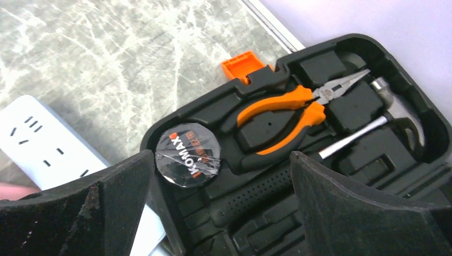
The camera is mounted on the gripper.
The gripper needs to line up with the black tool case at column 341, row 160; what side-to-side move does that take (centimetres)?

Right: 10.3 cm.

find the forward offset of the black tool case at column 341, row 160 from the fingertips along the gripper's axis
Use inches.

Around 1.0 in.

